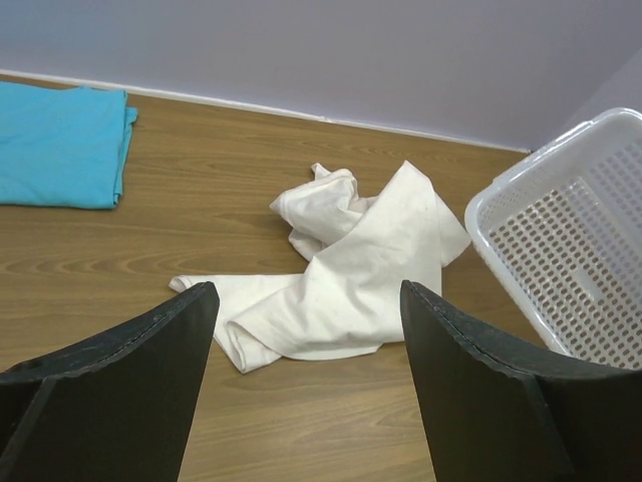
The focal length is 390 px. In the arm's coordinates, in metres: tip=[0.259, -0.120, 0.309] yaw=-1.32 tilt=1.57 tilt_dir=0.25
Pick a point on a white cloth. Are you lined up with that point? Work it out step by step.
White cloth: at (335, 310)
Going straight down, the gripper lands at: (216, 452)
Error right in the picture: about 0.108 m
Error up in the picture: about 0.148 m
Picture right, in the arm's axes = (cos(yaw), sin(yaw)) = (cos(-1.32), sin(-1.32)) = (0.248, -0.969)
Picture up, in the arm's axes = (-sin(yaw), cos(yaw)) = (0.969, 0.248)
Move = error right * picture right + error up * picture up = 0.108 * (0.248, -0.969) + 0.148 * (0.969, 0.248) = (0.170, -0.068) m
New position = tip + move = (0.259, -0.120) + (0.170, -0.068) = (0.429, -0.188) m
Length of the move = sqrt(0.170^2 + (-0.068)^2) = 0.183 m
Lined up (within 0.02 m)? 0.183 >= 0.02, so no
